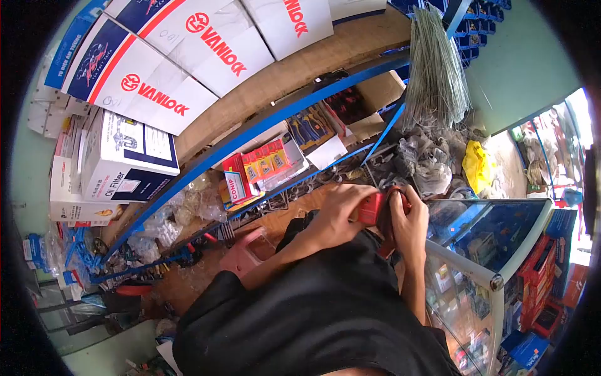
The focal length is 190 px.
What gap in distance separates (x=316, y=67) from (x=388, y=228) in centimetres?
27.8

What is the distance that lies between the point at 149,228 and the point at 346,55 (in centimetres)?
111.7

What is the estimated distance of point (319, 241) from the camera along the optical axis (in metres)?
0.337

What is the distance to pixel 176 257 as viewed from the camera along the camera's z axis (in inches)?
53.09

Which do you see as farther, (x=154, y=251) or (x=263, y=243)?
(x=263, y=243)

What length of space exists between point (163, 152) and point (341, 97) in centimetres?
62.9

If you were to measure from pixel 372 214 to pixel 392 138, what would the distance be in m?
1.145

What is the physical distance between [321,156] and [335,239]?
0.442 m

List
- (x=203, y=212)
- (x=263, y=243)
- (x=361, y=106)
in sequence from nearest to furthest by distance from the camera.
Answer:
1. (x=361, y=106)
2. (x=203, y=212)
3. (x=263, y=243)

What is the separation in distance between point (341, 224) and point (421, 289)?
0.713 ft

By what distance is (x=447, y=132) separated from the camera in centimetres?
116.0

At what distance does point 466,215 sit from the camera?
2.167ft

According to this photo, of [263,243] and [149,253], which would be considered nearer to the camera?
[149,253]

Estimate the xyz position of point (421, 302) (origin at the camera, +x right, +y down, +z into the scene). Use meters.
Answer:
(0.244, 0.231, 0.295)

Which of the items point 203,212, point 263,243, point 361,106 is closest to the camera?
point 361,106

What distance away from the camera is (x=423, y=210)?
0.287 m

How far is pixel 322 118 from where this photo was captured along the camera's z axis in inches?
28.68

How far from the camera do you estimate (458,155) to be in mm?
1132

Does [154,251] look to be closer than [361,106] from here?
No

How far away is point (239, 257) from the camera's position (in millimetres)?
1114

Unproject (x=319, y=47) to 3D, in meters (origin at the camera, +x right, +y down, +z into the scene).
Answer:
(0.022, -0.210, 0.223)

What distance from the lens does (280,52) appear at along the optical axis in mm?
218

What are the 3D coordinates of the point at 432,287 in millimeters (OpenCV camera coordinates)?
(787, 584, 874)
